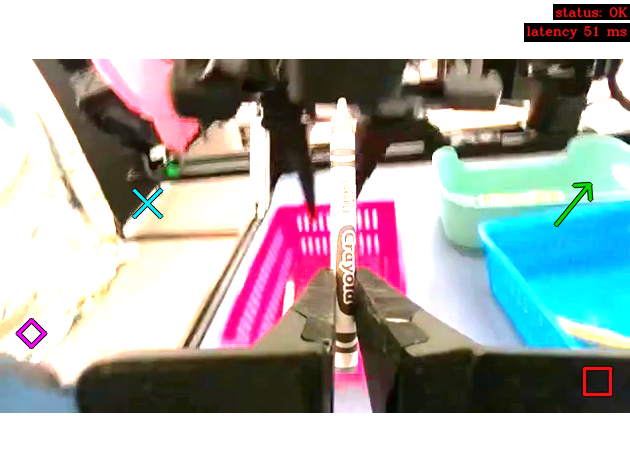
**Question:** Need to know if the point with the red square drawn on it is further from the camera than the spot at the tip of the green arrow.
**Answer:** No

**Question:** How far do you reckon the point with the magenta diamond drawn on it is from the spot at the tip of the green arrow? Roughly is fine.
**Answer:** 2.0 meters

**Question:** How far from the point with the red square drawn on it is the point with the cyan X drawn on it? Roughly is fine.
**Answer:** 2.6 meters

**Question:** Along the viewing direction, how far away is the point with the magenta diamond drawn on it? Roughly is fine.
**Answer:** 1.4 meters

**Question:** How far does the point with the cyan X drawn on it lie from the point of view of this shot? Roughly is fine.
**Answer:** 2.3 meters

